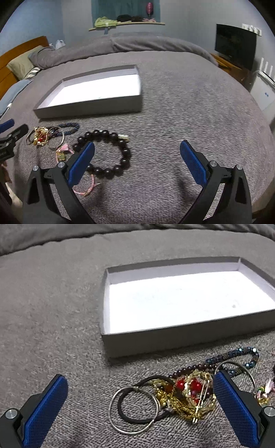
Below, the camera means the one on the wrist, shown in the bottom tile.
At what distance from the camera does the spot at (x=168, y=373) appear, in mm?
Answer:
181 millimeters.
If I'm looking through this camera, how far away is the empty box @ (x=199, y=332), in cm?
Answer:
18.6 centimeters.
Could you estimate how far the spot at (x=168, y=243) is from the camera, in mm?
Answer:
513 millimeters.
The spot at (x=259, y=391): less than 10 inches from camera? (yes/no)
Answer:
Yes.
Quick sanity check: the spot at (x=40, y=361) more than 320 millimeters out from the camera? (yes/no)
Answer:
No.
